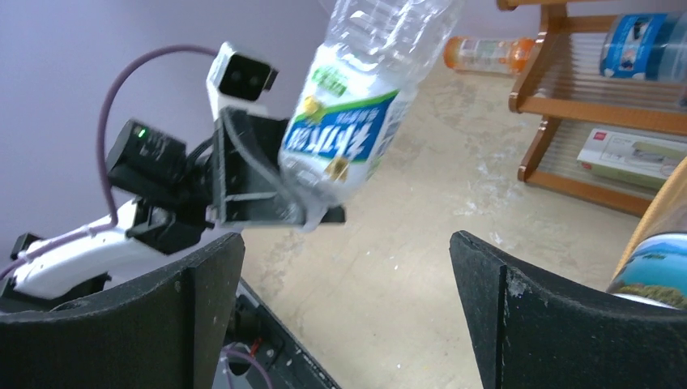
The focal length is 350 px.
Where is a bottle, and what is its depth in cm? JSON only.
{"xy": [377, 53], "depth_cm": 19.1}
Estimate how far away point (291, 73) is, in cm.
95.5
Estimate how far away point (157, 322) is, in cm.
8.2
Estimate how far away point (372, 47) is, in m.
0.193
